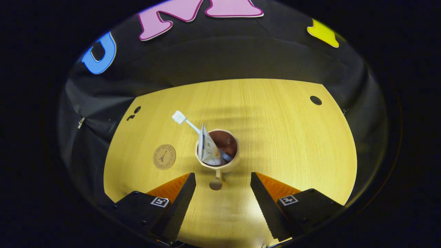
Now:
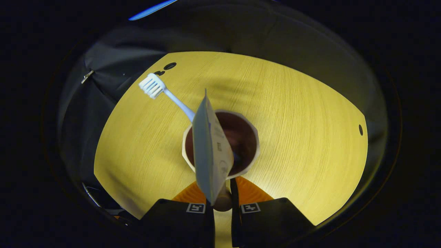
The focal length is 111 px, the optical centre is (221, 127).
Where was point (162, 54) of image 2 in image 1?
[131, 100]
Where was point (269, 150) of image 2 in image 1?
[186, 149]
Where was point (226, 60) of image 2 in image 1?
[166, 96]
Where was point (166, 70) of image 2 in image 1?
[135, 113]
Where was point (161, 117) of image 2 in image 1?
[135, 144]
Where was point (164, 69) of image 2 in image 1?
[134, 113]
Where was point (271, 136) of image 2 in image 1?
[186, 140]
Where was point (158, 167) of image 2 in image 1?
[136, 173]
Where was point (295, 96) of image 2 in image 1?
[208, 106]
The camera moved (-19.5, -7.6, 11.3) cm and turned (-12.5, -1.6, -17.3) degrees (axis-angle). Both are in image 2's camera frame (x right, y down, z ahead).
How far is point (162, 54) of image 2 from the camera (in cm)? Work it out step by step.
Match in image 1: (131, 100)
Lens distortion: too large to triangulate
Depth by eye ≈ 37.0 cm
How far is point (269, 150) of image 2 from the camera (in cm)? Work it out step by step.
Match in image 1: (186, 149)
Lens distortion: too large to triangulate
Depth by eye ≈ 19.9 cm
